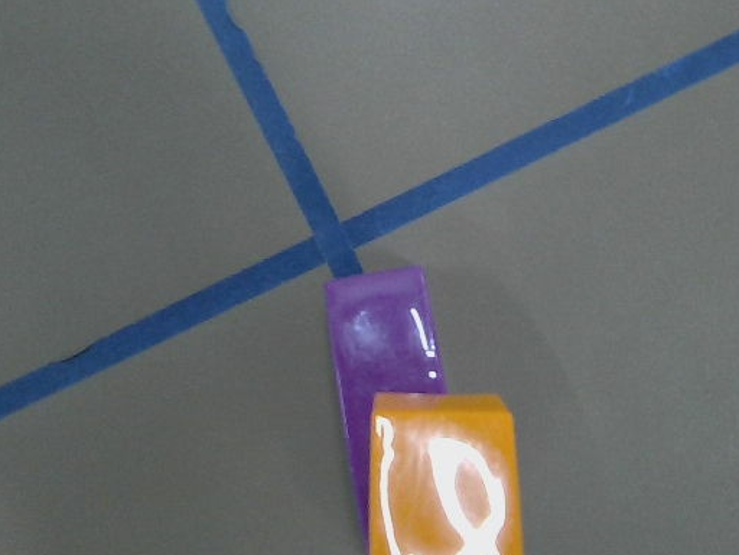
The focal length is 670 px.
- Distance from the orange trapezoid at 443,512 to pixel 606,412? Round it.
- 11 centimeters
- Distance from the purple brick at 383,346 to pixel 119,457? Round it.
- 10 centimeters
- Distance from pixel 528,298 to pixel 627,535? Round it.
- 9 centimeters
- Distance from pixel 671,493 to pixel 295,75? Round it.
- 19 centimeters
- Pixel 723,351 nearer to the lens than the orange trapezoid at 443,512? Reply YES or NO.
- NO
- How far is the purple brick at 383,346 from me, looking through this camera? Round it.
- 19 centimeters
